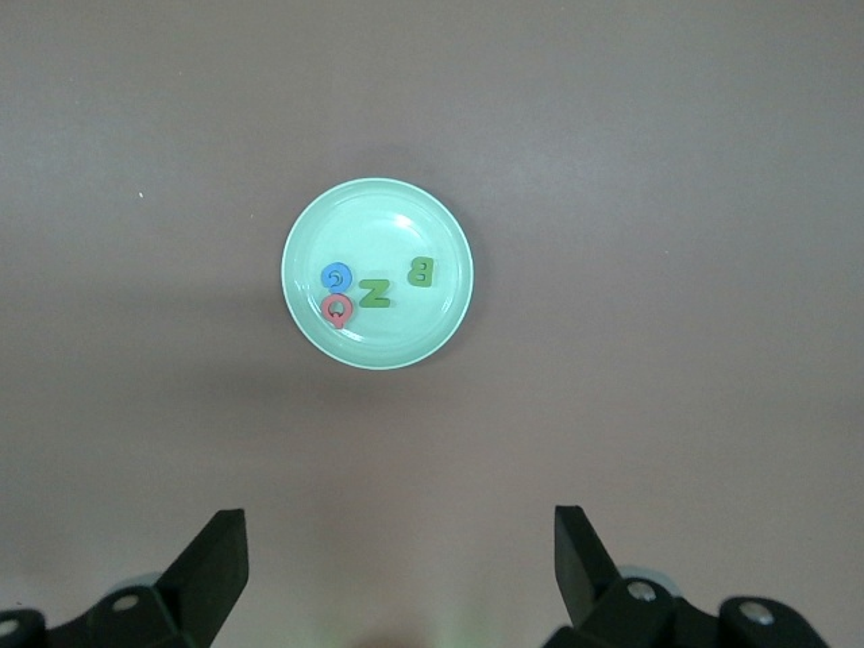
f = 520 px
### What forward advance puts the fingertips level with the mint green plate at [375, 259]?
(A) 116.3 cm
(B) 197.0 cm
(C) 68.6 cm
(D) 40.5 cm
(D)

### Report the horizontal and vertical correction that brings the gripper in line with the mint green plate at [375, 259].
(A) 4.8 cm right / 8.4 cm down
(B) 4.8 cm right / 8.4 cm up
(C) 4.8 cm left / 8.4 cm up
(D) 4.8 cm left / 8.4 cm down
(C)

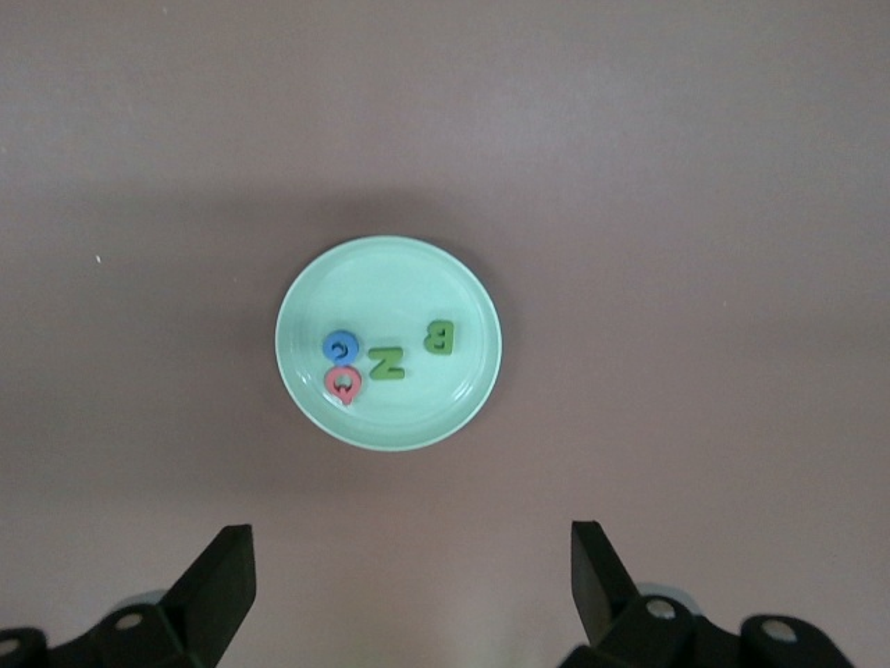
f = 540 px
### What forward advance puts the fingertips level with the mint green plate at [391, 291]?
(A) 32.2 cm
(B) 314.9 cm
(C) 147.3 cm
(D) 68.9 cm
(A)

### Report the horizontal and vertical correction that brings the gripper in line with the mint green plate at [391, 291].
(A) 3.6 cm right / 6.2 cm down
(B) 3.6 cm left / 6.2 cm up
(C) 3.6 cm right / 6.2 cm up
(D) 3.6 cm left / 6.2 cm down
(B)

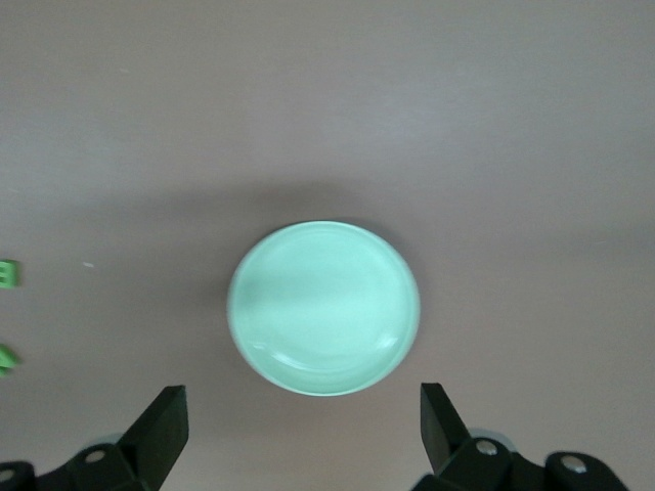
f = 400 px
### What forward advance puts the fingertips level with the mint green plate at [323, 307]?
(A) 40.3 cm
(B) 18.4 cm
(C) 27.2 cm
(D) 12.4 cm
(C)

